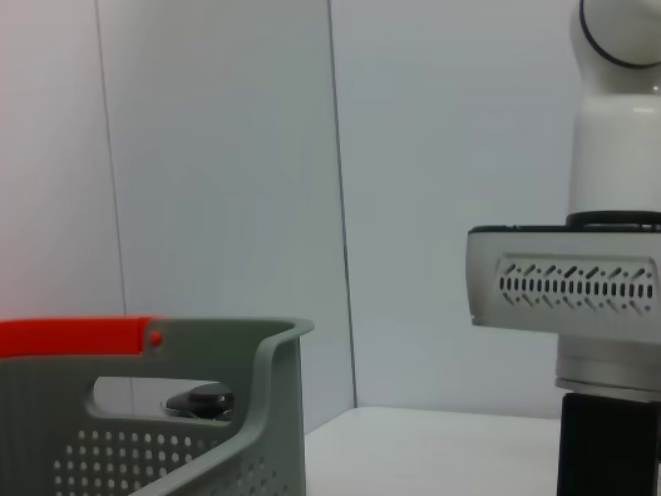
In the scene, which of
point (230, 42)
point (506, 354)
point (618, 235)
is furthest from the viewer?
point (506, 354)

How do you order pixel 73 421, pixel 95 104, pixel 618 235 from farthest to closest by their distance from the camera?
pixel 95 104 → pixel 73 421 → pixel 618 235

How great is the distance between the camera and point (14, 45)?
528 mm

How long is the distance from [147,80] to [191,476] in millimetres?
439

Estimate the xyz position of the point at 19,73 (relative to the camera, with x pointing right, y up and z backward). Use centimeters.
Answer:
(-21.6, 12.1, -53.1)

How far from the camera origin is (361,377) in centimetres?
94.7

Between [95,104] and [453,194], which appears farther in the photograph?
[453,194]

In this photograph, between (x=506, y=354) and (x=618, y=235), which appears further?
(x=506, y=354)

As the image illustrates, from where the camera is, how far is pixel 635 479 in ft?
1.180

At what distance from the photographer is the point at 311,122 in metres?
0.871

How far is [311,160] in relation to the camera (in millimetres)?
869

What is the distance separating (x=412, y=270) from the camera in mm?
905

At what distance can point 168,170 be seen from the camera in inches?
26.05

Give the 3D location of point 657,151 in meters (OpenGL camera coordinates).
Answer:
(0.155, 0.046, -0.372)

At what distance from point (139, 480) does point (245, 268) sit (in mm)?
314

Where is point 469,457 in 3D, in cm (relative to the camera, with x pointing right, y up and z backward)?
(13.4, -20.2, -74.0)

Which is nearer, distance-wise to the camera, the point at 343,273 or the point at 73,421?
the point at 73,421

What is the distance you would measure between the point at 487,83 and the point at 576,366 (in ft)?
1.740

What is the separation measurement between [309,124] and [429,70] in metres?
0.147

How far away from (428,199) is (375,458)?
304 mm

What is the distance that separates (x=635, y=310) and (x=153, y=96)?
0.445 m

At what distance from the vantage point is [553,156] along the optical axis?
826mm

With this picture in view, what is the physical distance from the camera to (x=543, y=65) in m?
0.820
